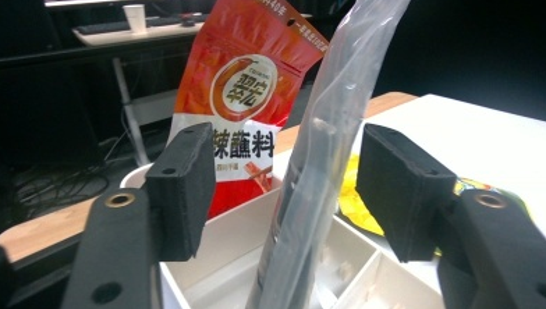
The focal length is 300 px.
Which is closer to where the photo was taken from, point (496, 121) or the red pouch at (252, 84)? The red pouch at (252, 84).
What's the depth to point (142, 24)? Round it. About 120 centimetres.
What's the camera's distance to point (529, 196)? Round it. About 36 centimetres.
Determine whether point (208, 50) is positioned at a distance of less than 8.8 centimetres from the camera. No.
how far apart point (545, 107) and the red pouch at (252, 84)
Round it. About 73 centimetres.
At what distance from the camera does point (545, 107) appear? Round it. About 67 centimetres.
